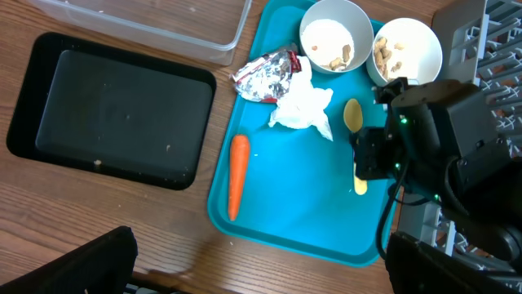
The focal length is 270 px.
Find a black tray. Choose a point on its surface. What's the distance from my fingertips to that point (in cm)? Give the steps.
Where the fingertips would meet: pixel (259, 241), depth ≈ 9.5 cm
Black tray: pixel (114, 106), depth ≈ 42.0 cm
Forward = object depth − fingertip depth = 42.0 − 9.5 = 32.5 cm
Right of the fingertips ≈ -23.4 cm
Down from the fingertips ≈ -9.9 cm
Total distance = √(forward² + right² + down²) = √(32.5² + (-23.4)² + (-9.9)²) = 41.3 cm
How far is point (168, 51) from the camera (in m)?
0.428
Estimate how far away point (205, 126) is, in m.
0.432
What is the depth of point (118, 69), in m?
0.423
